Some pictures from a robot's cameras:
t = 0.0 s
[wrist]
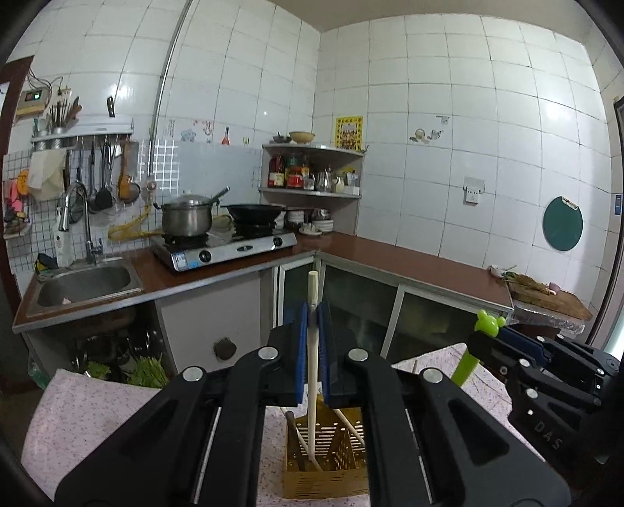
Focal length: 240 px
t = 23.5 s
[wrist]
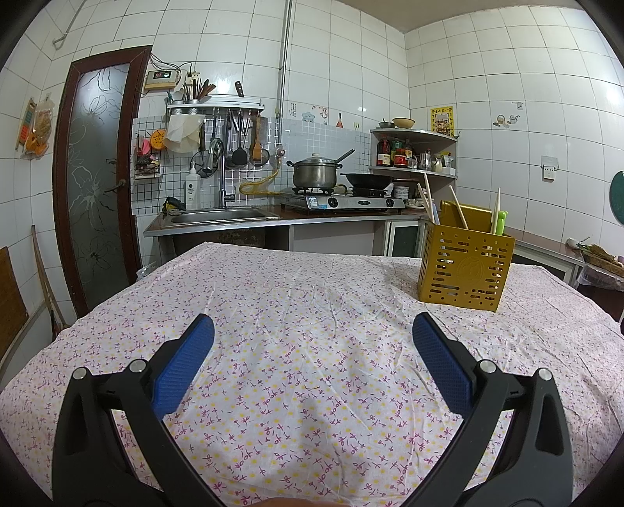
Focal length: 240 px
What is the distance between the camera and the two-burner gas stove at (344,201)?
48.2 inches

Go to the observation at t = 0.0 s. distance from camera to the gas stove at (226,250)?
39.5 inches

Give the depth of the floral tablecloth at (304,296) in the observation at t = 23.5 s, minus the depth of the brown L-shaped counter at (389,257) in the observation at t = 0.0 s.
-39.5 inches

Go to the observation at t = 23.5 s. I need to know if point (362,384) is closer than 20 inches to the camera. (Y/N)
Y

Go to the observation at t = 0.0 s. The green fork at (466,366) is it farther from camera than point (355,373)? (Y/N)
Y

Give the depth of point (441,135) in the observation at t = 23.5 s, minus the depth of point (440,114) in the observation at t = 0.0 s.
10.2 inches

